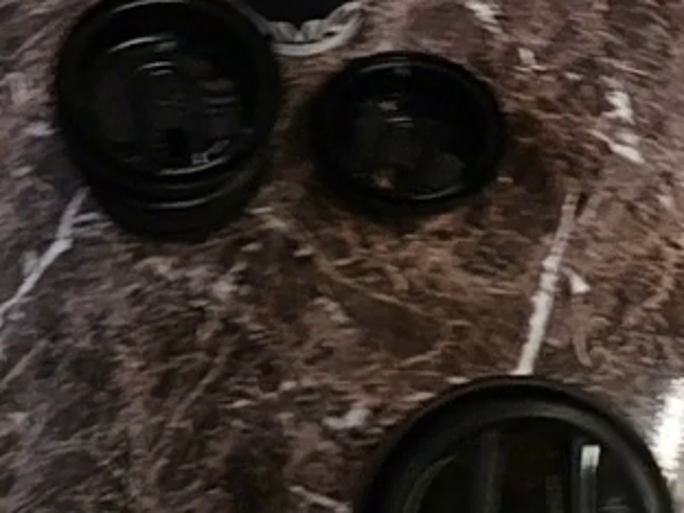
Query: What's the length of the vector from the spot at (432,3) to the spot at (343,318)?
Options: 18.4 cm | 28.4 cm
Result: 18.4 cm
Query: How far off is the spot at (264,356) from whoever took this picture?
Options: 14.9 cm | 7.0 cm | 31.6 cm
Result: 31.6 cm
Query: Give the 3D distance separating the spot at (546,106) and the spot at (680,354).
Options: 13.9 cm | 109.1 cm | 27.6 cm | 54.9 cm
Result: 13.9 cm
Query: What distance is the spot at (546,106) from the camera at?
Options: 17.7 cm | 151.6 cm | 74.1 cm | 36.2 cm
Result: 36.2 cm
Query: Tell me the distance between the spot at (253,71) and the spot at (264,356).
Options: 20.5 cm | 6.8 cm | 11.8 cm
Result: 11.8 cm
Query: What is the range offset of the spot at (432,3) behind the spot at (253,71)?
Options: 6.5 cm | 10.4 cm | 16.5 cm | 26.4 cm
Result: 10.4 cm
